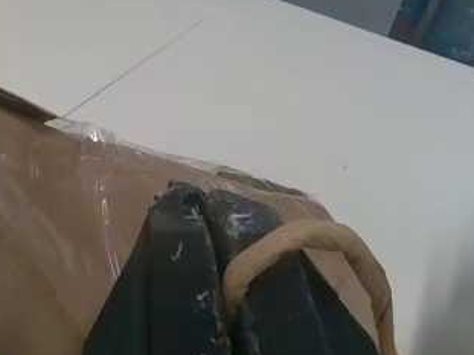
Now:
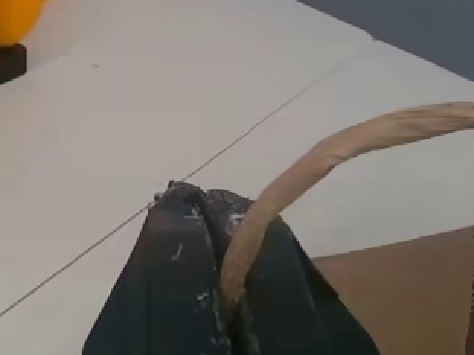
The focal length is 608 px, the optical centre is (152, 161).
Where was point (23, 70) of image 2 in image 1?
out of view
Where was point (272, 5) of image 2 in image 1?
out of view
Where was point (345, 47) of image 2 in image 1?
[215, 0]
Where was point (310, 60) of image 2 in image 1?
[180, 12]
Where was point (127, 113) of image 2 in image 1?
out of view
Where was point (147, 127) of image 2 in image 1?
[15, 81]
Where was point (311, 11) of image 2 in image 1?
out of view
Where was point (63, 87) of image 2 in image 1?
out of view
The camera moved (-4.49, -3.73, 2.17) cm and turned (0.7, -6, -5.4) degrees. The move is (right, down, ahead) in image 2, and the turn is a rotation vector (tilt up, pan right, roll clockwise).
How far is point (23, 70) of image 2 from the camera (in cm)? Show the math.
Match in image 1: out of view, so can't triangulate
Estimated depth ≈ 47.5 cm
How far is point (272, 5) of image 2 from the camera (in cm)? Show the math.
Match in image 1: out of view, so can't triangulate
Estimated depth ≈ 66.2 cm
